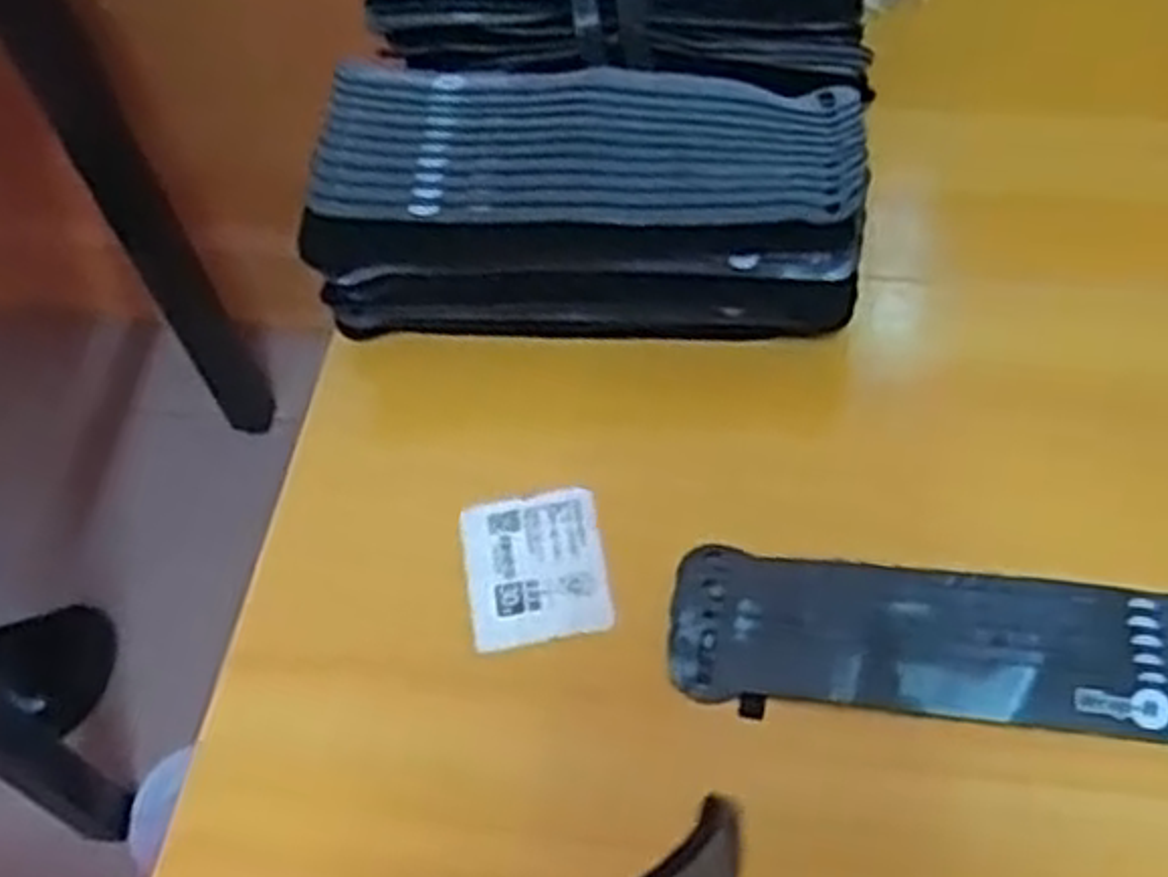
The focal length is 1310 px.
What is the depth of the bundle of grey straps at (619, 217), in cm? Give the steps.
Endpoints: (304, 204), (863, 221)
True span: about 21.5 cm
Span in the image = sqrt((863 - 304)^2 + (221 - 204)^2) = 559 px
Depth = focal length * true span / span in the image = 1310 * 21.5 / 559 = 50.4 cm
